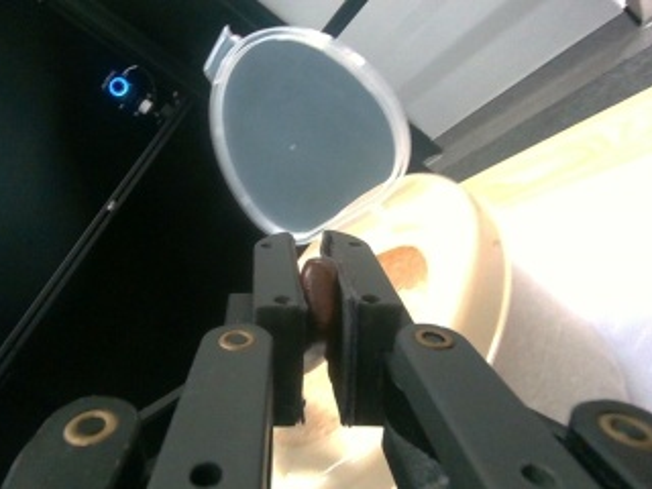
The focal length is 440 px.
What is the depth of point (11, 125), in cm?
119.4
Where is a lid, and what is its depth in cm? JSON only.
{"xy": [306, 115], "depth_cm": 26.5}
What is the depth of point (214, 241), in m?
1.41
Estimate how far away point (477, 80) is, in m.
1.75
